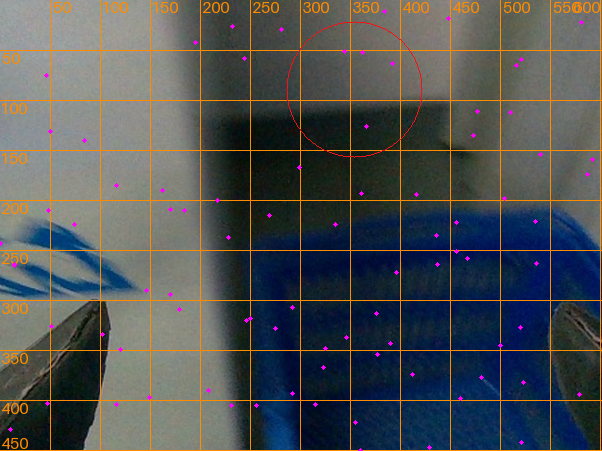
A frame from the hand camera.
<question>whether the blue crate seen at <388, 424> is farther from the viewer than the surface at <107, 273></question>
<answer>yes</answer>
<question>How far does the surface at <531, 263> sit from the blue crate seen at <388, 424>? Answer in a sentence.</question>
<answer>The blue crate seen at <388, 424> and the surface at <531, 263> are 9.7 inches apart.</answer>
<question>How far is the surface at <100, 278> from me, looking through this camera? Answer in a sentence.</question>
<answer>Relative to the camera, the surface at <100, 278> sits at a depth of 11.7 inches.</answer>
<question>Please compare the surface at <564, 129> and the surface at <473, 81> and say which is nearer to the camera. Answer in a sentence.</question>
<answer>Between the surface at <564, 129> and the surface at <473, 81>, the one closer to the camera is the surface at <564, 129>.</answer>
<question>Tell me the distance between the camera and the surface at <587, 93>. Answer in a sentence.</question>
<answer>From the look of it, the surface at <587, 93> is 27.2 inches from the camera.</answer>
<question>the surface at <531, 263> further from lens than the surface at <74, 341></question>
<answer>yes</answer>
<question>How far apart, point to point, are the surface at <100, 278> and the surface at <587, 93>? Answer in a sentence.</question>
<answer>The straight-line distance between the surface at <100, 278> and the surface at <587, 93> is 25.7 inches.</answer>
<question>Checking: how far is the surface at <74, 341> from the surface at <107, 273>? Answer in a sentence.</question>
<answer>The surface at <74, 341> and the surface at <107, 273> sit about 8.8 inches from each other.</answer>
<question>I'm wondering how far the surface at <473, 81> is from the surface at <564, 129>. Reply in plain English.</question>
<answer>Straight-line distance, the surface at <564, 129> to the surface at <473, 81>: 11.3 inches.</answer>
